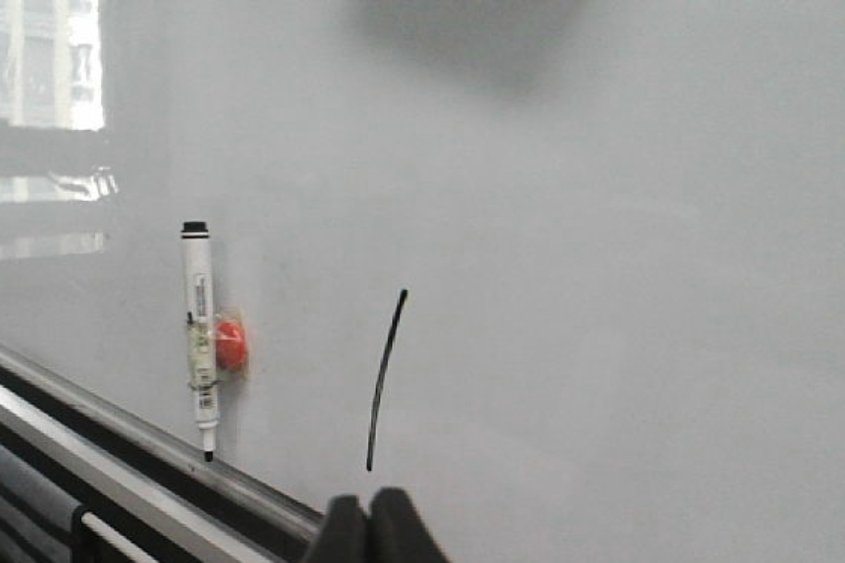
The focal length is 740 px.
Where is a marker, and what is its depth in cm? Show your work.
Location: (195, 240)
Edges: (194, 220), (208, 460)
Apparent size = sqrt((208 - 194)^2 + (460 - 220)^2) = 240 px
Real size: about 13.9 cm
Depth = focal length * real size / apparent size = 740 * 13.9 / 240 = 42.9 cm
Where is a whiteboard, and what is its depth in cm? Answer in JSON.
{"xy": [601, 195], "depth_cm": 26.6}
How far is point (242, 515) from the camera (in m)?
0.450
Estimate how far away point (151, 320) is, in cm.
48.5
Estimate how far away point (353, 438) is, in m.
0.375
